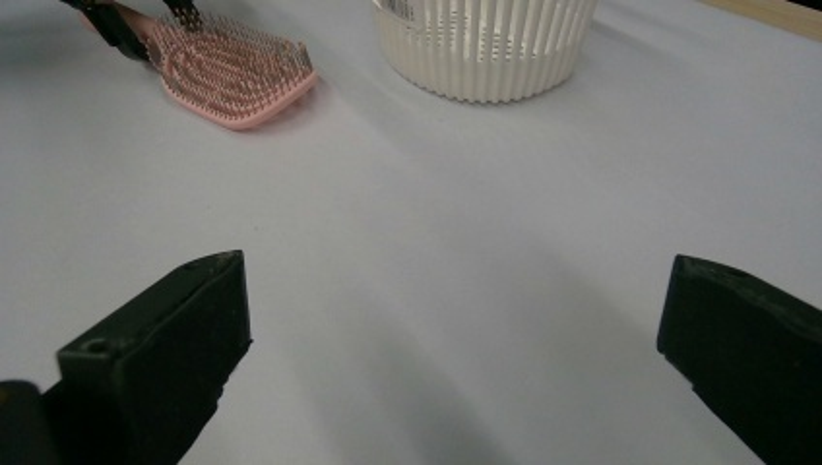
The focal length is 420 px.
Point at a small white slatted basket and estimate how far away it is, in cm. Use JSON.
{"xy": [483, 51], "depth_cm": 23.9}
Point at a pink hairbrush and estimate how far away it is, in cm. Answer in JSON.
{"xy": [235, 72], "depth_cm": 27.9}
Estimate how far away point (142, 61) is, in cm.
31.7
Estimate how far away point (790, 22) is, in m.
0.315
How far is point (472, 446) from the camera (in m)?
0.153
